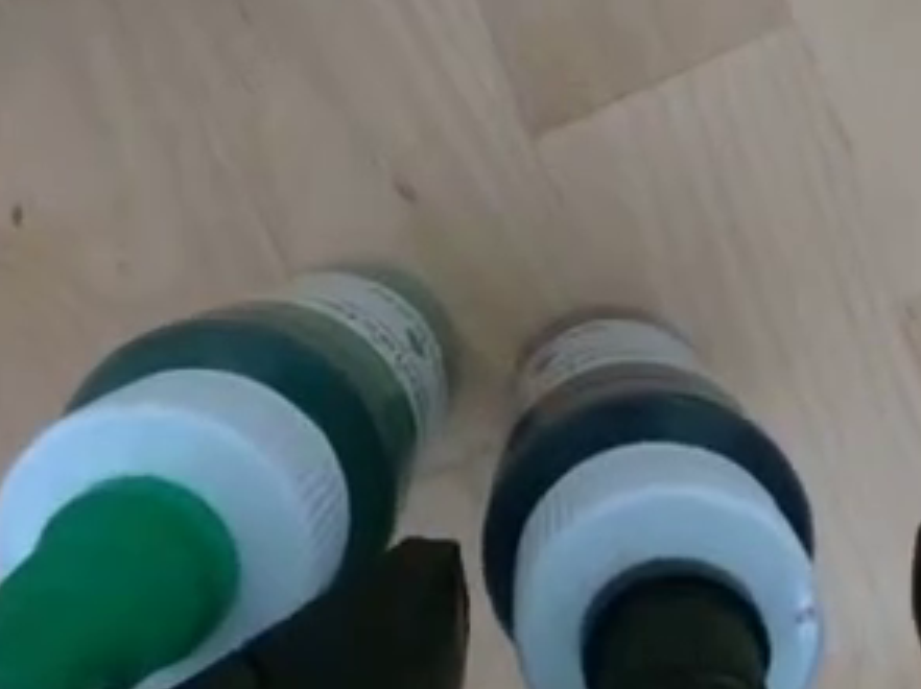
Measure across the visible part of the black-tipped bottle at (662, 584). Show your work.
Real span ≈ 3.0 cm
Opposite edges: (492, 603), (810, 568)
Apparent span = √((810 - 492)² + (603 - 568)²) = 320 px
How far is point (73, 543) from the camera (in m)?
0.071
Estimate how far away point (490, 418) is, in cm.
18.0
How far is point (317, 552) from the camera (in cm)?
8.2
